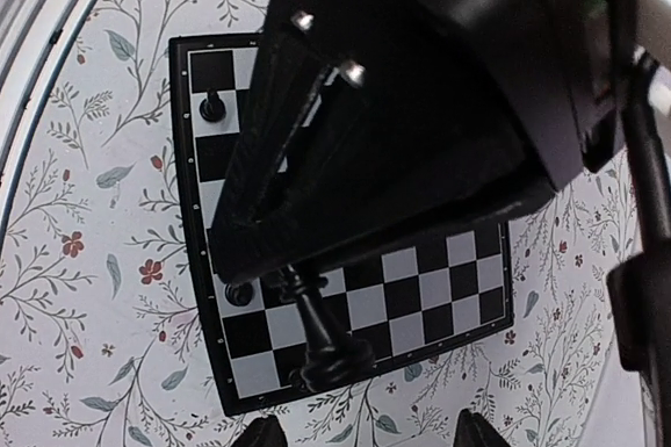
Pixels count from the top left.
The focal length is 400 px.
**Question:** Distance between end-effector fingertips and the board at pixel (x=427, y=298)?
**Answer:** about 24cm

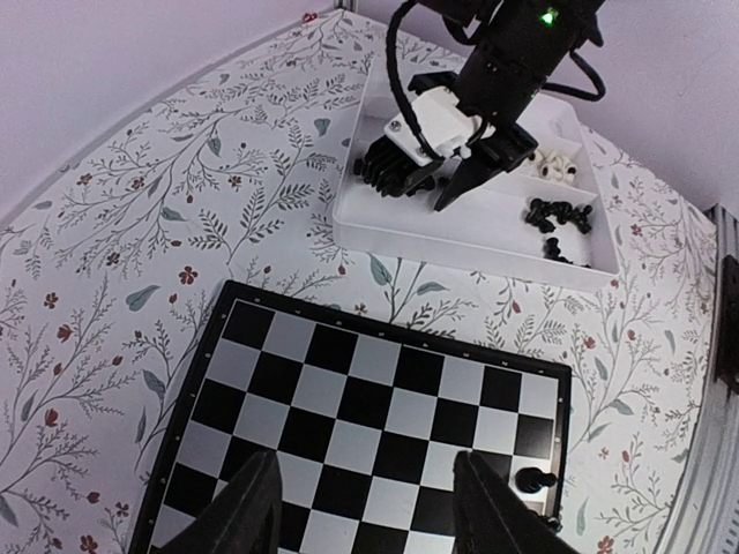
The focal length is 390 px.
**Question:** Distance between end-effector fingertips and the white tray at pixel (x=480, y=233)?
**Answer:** about 29cm

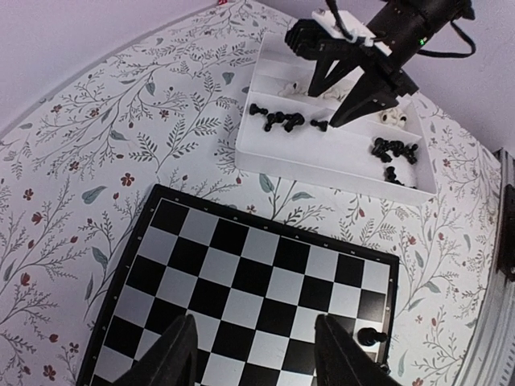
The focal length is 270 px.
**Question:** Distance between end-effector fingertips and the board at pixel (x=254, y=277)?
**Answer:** about 16cm

